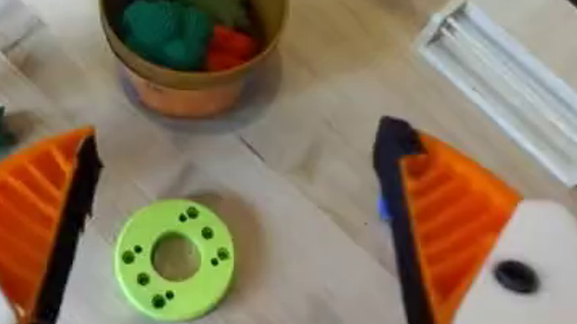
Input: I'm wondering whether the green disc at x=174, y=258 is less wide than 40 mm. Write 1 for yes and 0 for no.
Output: 0
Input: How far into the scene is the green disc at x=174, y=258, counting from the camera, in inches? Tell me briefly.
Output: The range from the camera to the green disc at x=174, y=258 is 18.0 in.
